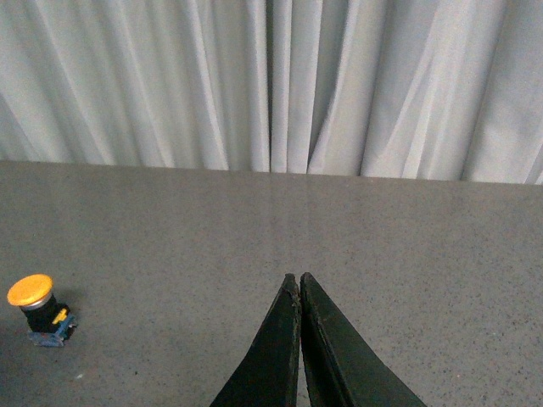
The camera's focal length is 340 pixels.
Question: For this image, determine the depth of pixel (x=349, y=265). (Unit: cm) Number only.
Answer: 44.1

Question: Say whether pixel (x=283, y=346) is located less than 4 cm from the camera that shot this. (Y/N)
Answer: N

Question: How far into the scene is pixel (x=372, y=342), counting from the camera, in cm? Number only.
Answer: 34.2

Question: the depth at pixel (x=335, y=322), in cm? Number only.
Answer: 7.7

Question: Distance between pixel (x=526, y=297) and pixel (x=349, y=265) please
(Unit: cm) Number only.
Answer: 20.2

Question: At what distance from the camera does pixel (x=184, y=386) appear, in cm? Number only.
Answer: 30.8

